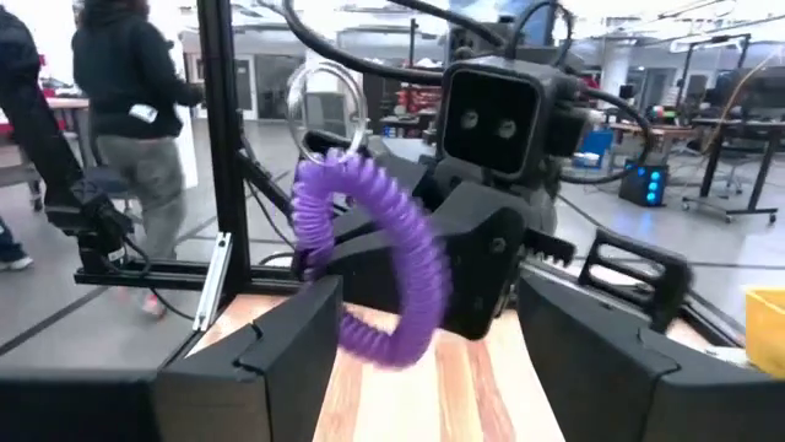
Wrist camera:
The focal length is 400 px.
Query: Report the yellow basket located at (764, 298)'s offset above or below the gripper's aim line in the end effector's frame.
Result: Down: 10.5 centimetres
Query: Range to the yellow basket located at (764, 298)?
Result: Around 30.3 centimetres
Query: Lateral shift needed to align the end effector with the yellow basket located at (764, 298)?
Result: Right: 27.3 centimetres
